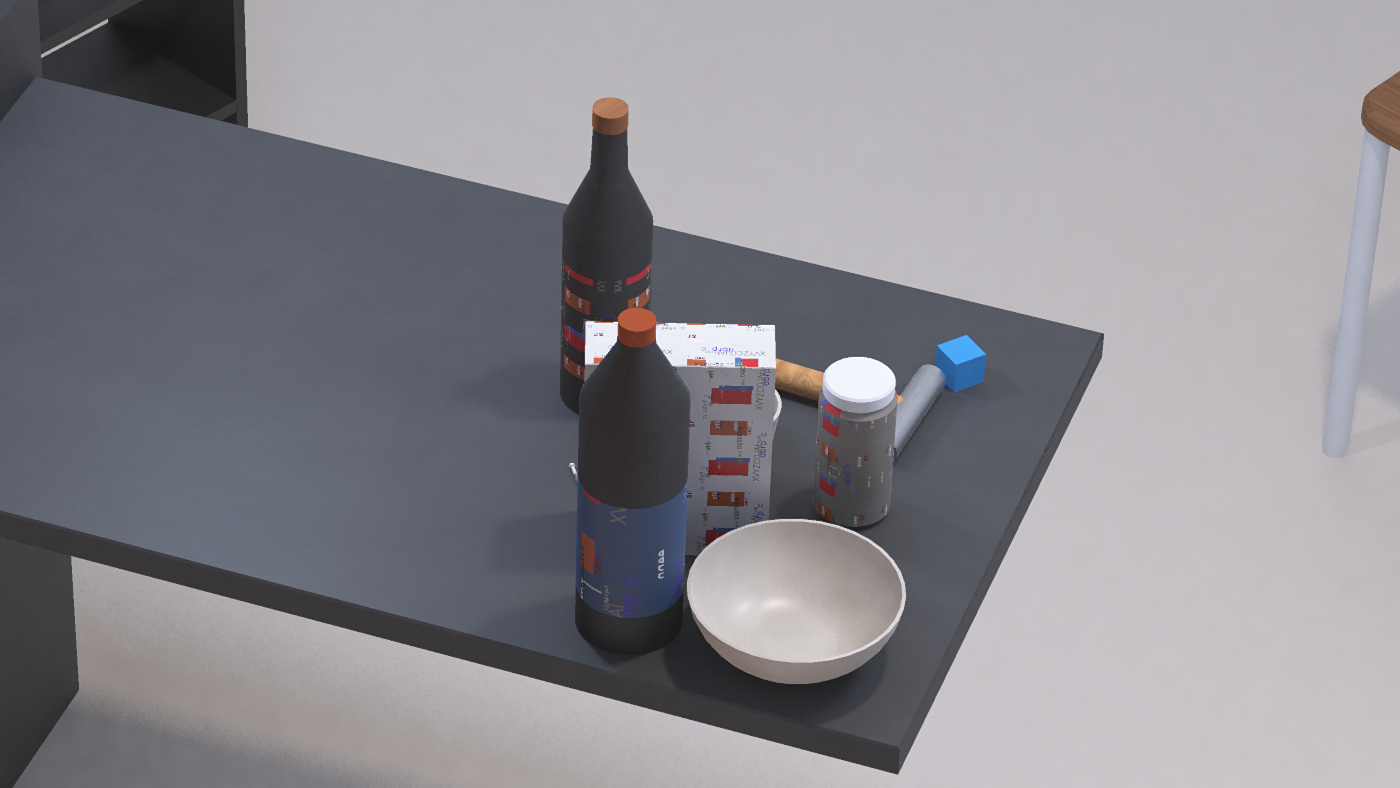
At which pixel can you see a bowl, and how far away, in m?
[795,599], 4.317 m

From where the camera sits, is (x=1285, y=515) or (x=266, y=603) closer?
(x=266, y=603)

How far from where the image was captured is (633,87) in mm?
6213

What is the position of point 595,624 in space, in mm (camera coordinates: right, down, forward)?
(-85, 186, 4260)

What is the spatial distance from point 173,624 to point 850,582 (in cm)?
132.1

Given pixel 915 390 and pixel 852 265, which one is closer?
pixel 915 390

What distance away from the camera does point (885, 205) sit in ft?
19.84

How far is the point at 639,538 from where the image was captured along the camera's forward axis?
4.19m

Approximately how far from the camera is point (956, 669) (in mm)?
5426

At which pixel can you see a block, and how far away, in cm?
[961, 363], 452.9 cm

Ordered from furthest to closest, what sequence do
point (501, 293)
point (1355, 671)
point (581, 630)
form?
point (1355, 671)
point (501, 293)
point (581, 630)

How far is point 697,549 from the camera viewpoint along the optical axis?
171.73 inches

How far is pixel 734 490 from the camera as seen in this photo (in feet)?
14.18

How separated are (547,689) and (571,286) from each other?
1.03 metres

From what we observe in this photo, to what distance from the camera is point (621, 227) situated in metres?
4.38

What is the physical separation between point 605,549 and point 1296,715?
1383mm

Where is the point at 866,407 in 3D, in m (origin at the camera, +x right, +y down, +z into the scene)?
(0.136, 0.011, 4.316)

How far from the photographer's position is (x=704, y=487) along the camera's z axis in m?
4.32

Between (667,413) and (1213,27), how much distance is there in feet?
7.72
